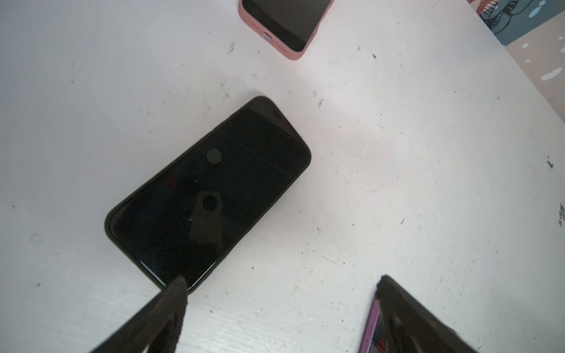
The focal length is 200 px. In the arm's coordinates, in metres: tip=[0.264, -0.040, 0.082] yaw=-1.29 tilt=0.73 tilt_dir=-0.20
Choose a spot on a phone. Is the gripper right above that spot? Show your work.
Phone: at (183, 219)
Where the gripper would land: (244, 254)
Offset right in the image ≈ -0.046 m
Offset up in the image ≈ 0.027 m
Image right, in the arm's axes = (cos(yaw), sin(yaw)) = (cos(-1.29), sin(-1.29)) = (0.277, -0.961)
Image up, in the arm's axes = (-sin(yaw), cos(yaw)) = (0.961, 0.277)
Move = offset right · image right + offset up · image up = -0.046 · (0.277, -0.961) + 0.027 · (0.961, 0.277) = (0.013, 0.052) m
Goal = tip + move = (0.264, -0.040) + (0.013, 0.052) = (0.277, 0.012) m
Length of the move = √(0.013² + 0.052²) = 0.054 m
Lined up (within 0.02 m)? 0.054 ≥ 0.02, so no
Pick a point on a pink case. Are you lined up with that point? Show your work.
Pink case: at (254, 23)
Where the gripper would land: (244, 254)
Offset right in the image ≈ 0.002 m
Offset up in the image ≈ 0.194 m
Image right, in the arm's axes = (cos(yaw), sin(yaw)) = (cos(-1.29), sin(-1.29)) = (0.277, -0.961)
Image up, in the arm's axes = (-sin(yaw), cos(yaw)) = (0.961, 0.277)
Move = offset right · image right + offset up · image up = 0.002 · (0.277, -0.961) + 0.194 · (0.961, 0.277) = (0.187, 0.052) m
Goal = tip + move = (0.264, -0.040) + (0.187, 0.052) = (0.451, 0.012) m
Length of the move = √(0.187² + 0.052²) = 0.194 m
Lined up (within 0.02 m)? 0.194 ≥ 0.02, so no
